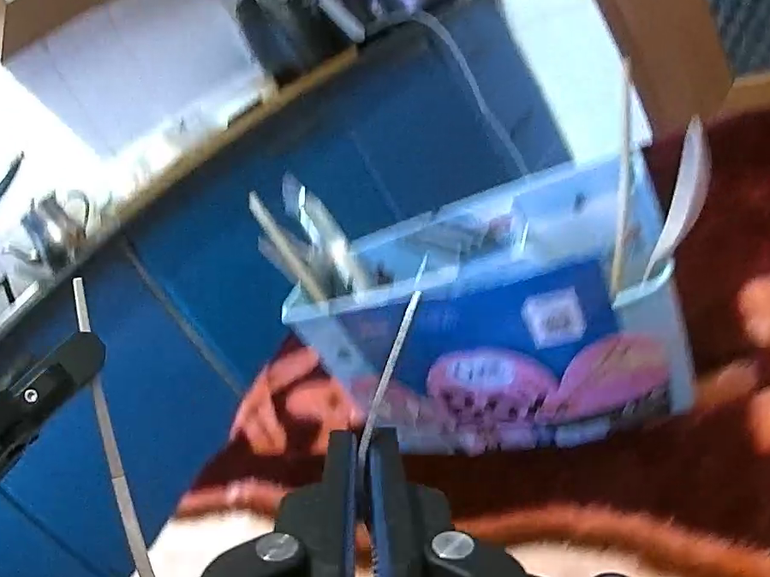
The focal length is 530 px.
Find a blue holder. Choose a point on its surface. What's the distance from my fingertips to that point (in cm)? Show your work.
Where the fingertips would meet: at (361, 455), depth ≈ 12.9 cm
Blue holder: at (562, 316), depth ≈ 19.0 cm
Forward = object depth − fingertip depth = 19.0 − 12.9 = 6.1 cm
Right of the fingertips ≈ 7.7 cm
Down from the fingertips ≈ -3.4 cm
Total distance = √(forward² + right² + down²) = √(6.1² + 7.7² + (-3.4)²) = 10.4 cm
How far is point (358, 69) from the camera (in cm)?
97.6
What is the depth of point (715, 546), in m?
0.151
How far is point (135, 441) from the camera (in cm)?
71.7
